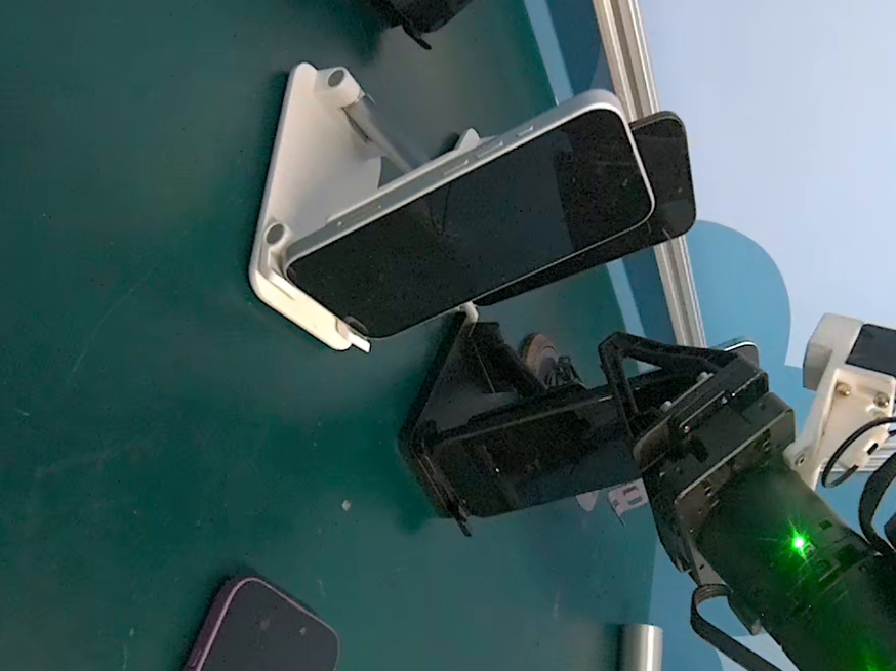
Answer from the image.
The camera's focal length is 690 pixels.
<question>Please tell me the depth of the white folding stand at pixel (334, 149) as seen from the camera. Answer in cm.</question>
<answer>31.3cm.</answer>
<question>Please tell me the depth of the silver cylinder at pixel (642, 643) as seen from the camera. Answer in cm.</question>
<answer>76.9cm.</answer>
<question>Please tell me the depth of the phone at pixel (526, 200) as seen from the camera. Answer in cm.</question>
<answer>26.9cm.</answer>
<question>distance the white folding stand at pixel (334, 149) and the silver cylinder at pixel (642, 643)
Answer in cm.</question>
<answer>About 60.6cm apart.</answer>
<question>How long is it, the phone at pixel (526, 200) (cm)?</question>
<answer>I'd say 14.5cm.</answer>
